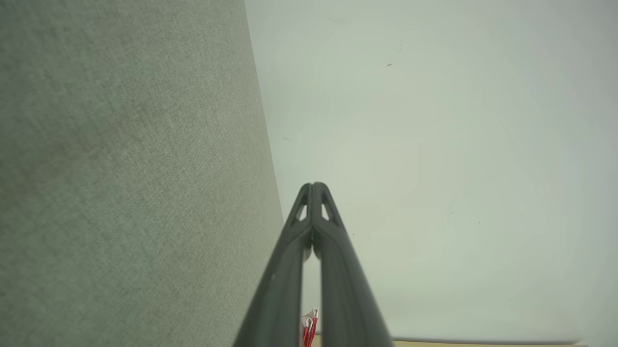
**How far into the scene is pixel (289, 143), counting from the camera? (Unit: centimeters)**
About 60.8 centimetres

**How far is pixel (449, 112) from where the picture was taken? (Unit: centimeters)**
About 53.0 centimetres

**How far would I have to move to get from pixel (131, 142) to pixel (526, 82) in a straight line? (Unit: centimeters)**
About 67.8 centimetres

